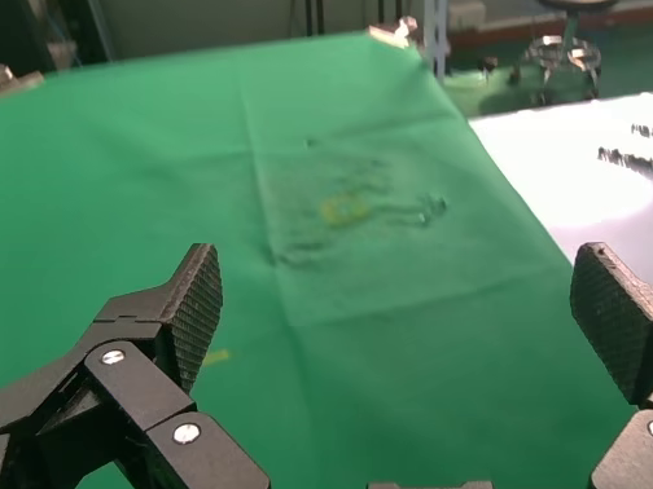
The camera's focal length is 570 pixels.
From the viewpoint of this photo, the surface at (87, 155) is 66 cm away.
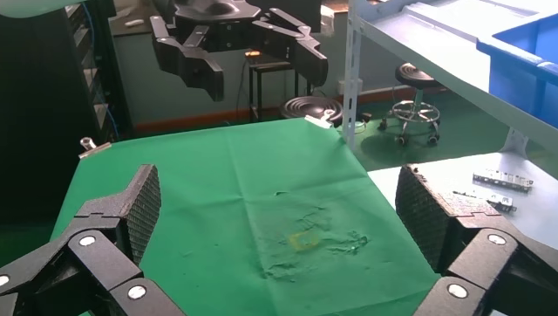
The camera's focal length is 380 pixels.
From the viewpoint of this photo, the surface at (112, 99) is 222 cm away.
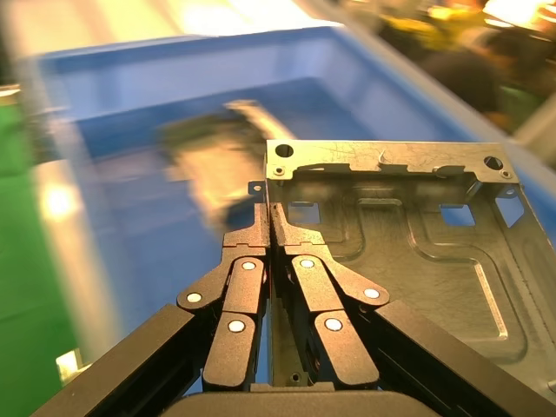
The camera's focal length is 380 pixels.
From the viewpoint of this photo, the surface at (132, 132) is 39 cm away.
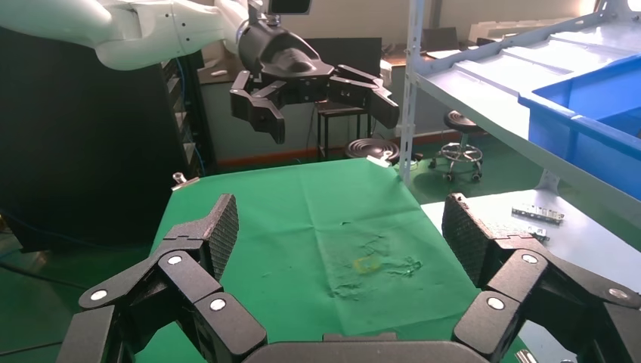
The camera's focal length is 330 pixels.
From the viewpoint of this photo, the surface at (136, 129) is 168 cm away.
